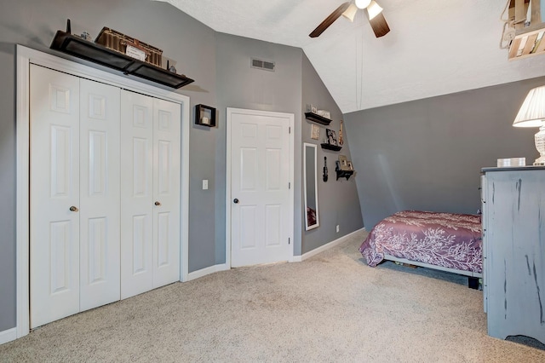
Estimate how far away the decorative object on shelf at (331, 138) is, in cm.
448.4
